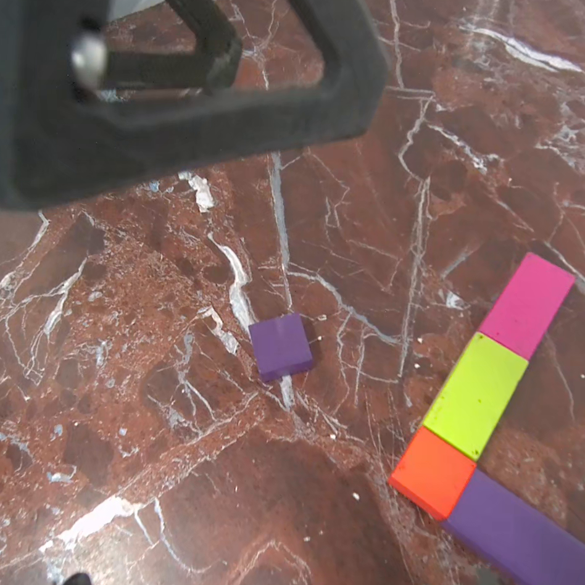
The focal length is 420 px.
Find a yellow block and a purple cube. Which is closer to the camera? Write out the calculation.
Yellow block: at (468, 406), depth: about 21.1 cm
Purple cube: at (279, 337), depth: about 23.3 cm
Depths: 21.1 < 23.3
Closer to the camera: yellow block
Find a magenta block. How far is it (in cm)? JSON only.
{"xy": [522, 313], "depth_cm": 22.8}
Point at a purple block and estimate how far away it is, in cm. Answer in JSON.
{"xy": [501, 527], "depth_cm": 19.0}
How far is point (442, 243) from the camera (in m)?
0.267
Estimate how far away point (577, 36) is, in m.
0.332
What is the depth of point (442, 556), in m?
0.200
